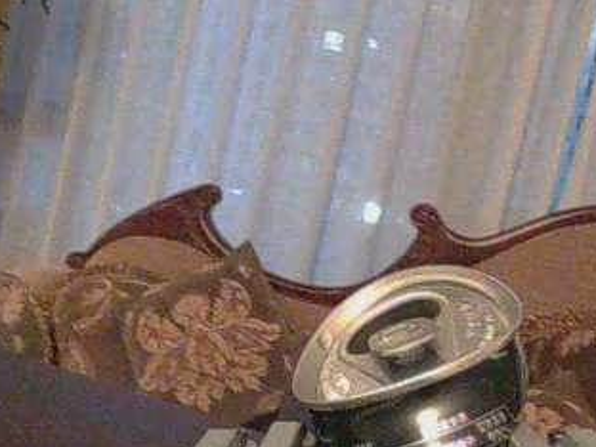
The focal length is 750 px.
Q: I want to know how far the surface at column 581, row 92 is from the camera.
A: Roughly 228.3 cm from the viewpoint.
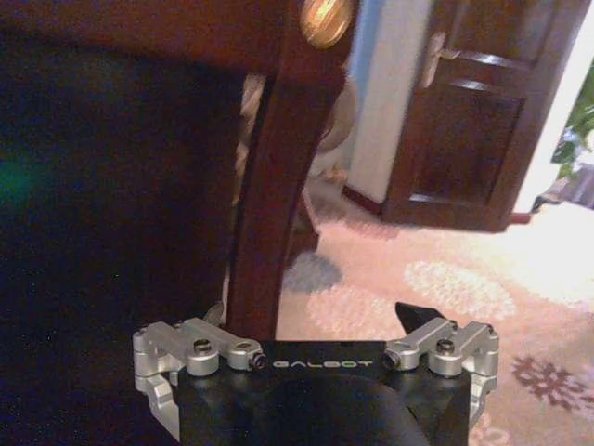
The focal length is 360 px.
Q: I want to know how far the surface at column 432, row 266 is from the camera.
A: Roughly 165.8 cm from the viewpoint.
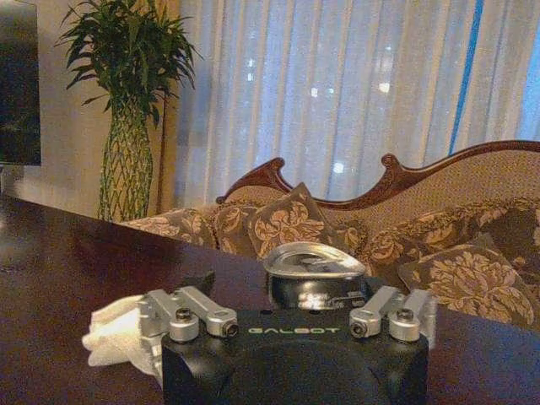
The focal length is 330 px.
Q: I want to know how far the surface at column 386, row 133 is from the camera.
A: Roughly 216.3 cm from the viewpoint.
